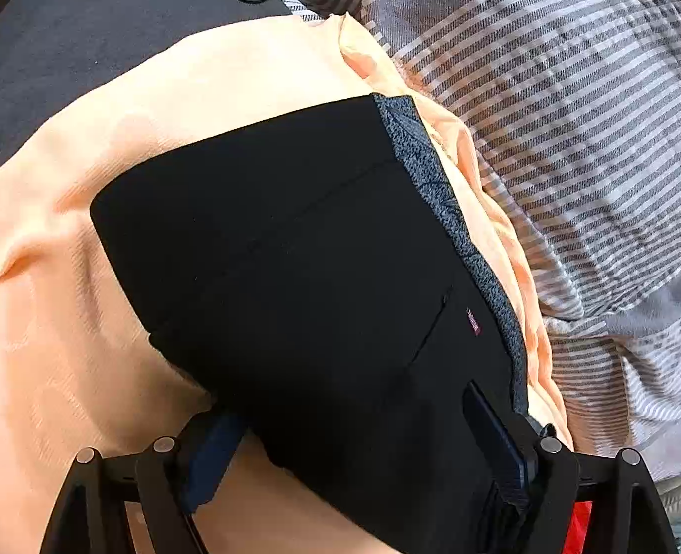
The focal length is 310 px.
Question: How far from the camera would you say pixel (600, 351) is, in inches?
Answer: about 11.8 in

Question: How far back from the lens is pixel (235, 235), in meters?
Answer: about 0.107 m

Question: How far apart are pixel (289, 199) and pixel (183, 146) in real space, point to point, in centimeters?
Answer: about 5.0 cm

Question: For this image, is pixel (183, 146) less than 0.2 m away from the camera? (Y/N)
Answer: Y

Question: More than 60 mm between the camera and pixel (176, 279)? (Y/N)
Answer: Y

